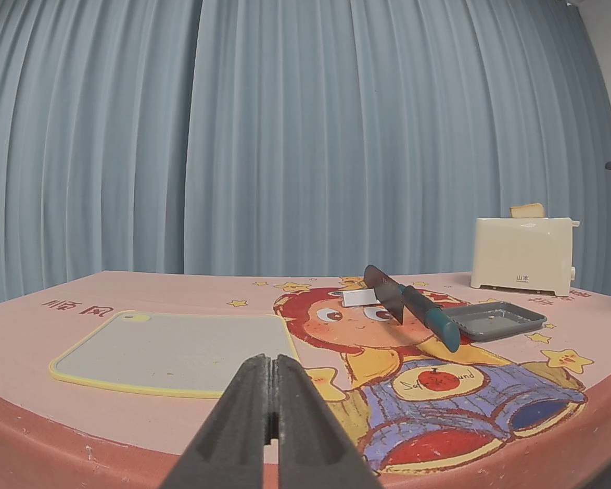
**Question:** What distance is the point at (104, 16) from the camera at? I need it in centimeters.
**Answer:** 96.0 cm

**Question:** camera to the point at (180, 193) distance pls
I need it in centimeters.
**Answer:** 110.2 cm

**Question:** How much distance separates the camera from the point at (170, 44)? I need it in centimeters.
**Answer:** 102.5 cm

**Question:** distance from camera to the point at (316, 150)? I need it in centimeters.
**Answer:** 117.1 cm

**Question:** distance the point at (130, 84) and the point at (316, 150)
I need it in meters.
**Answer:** 0.983 m

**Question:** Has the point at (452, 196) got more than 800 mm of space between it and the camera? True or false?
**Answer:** true

